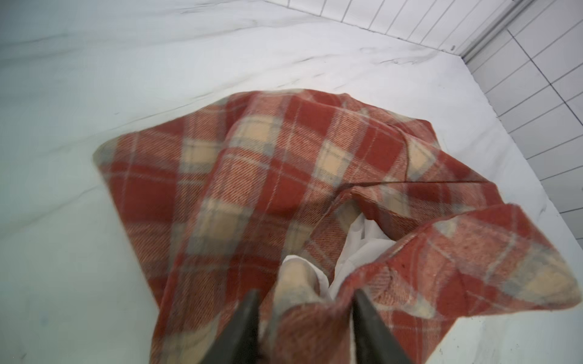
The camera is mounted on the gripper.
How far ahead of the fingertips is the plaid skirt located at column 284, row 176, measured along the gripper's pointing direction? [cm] 12.5 centimetres
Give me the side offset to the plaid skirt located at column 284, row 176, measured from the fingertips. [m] left: 0.014 metres
